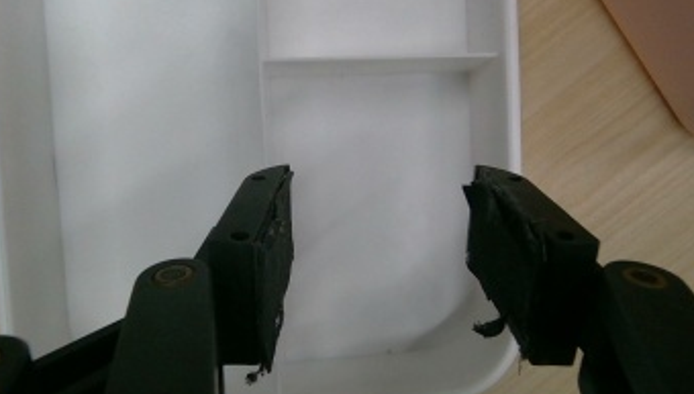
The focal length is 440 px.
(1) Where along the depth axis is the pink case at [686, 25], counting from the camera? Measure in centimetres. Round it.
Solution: I'd say 14 cm.
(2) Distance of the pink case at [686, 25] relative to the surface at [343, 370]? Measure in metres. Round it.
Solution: It comes to 0.16 m.
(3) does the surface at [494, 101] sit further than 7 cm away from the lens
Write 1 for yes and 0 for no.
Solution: 1
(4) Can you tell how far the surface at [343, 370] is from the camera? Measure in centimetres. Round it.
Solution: Somewhere near 16 cm.
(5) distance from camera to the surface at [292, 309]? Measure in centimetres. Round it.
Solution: 16 cm from the camera.
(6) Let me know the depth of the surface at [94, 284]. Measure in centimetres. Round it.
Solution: About 16 cm from the camera.
